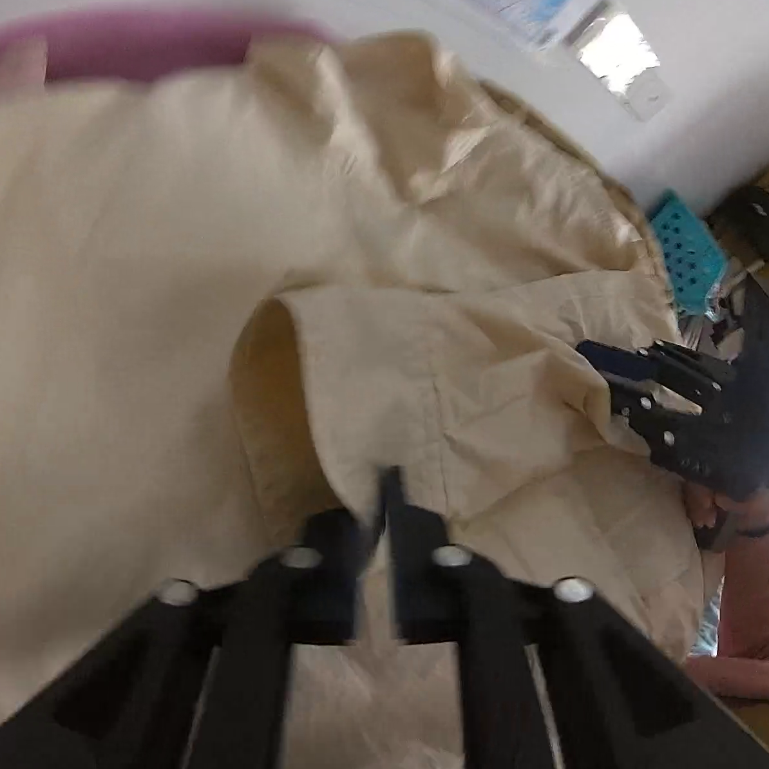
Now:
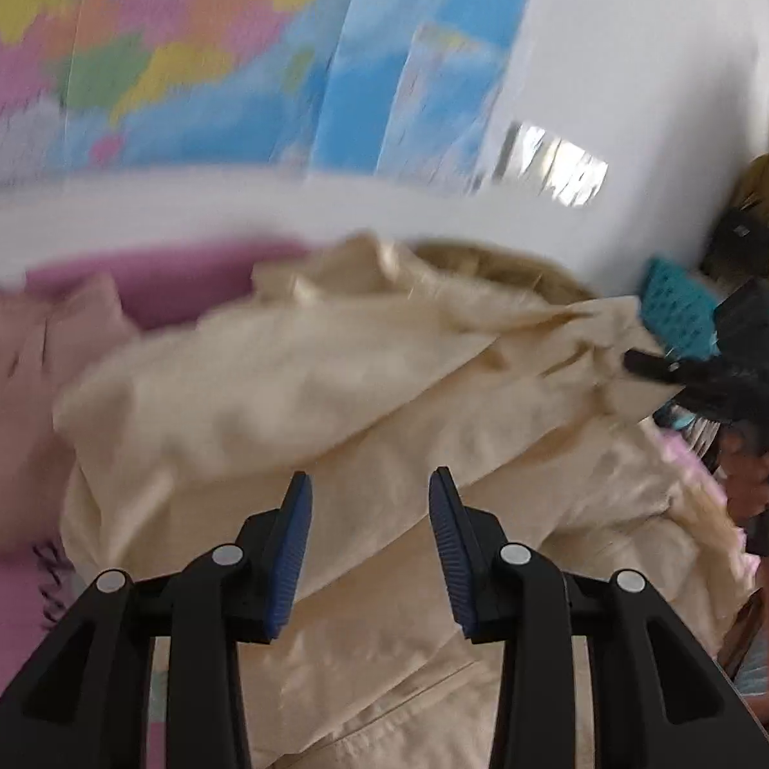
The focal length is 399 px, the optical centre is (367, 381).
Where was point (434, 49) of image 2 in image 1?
out of view
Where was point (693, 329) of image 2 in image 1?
[690, 276]
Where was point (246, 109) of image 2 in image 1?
out of view
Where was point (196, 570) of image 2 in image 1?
on the gripper
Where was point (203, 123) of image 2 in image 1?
out of view
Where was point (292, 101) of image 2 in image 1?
out of view
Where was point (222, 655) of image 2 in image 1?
on the gripper
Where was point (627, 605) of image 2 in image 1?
on the gripper
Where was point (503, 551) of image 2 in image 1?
on the gripper
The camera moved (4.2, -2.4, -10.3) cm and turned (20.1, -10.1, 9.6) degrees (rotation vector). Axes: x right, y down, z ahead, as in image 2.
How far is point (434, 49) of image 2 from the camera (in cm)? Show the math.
Same point in image 1: out of view, so can't triangulate
Depth ≈ 29.7 cm
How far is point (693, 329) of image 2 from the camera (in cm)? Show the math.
Same point in image 1: (690, 276)
Lens distortion: too large to triangulate
Depth ≈ 67.4 cm
